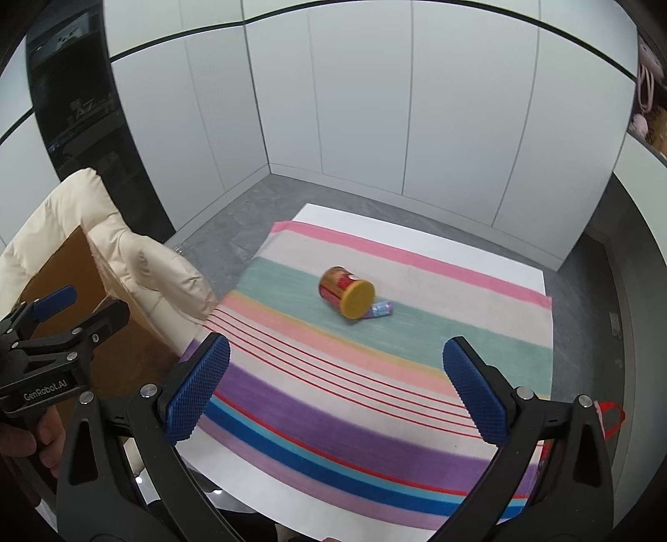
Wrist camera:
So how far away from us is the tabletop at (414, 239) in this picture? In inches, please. 18.7 in
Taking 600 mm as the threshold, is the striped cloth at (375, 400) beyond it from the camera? Nope
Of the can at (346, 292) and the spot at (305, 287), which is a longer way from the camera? The spot at (305, 287)
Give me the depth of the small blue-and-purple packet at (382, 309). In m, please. 0.362 m
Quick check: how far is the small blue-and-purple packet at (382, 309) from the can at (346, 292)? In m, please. 0.070 m
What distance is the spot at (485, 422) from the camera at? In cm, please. 6.3 cm
